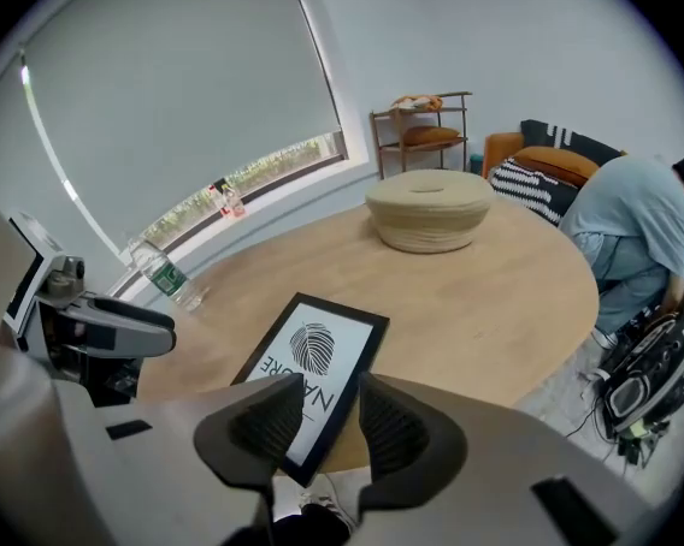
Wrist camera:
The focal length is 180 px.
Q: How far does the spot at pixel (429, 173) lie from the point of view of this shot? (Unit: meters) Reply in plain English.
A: The distance between the lens and the spot at pixel (429, 173) is 0.333 m.
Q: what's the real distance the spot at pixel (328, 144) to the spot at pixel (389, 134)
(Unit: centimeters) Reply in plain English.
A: distance from the spot at pixel (328, 144) to the spot at pixel (389, 134) is roughly 51.5 cm
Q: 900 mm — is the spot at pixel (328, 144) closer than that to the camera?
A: No
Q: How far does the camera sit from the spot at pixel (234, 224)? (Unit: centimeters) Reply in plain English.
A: In this image, the depth of the spot at pixel (234, 224) is roughly 99.8 cm.
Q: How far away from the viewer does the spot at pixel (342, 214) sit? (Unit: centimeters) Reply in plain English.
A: The spot at pixel (342, 214) appears at a camera distance of 49.7 cm.
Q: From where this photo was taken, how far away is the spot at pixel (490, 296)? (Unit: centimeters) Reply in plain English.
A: The z-distance from the camera to the spot at pixel (490, 296) is 22.3 cm.
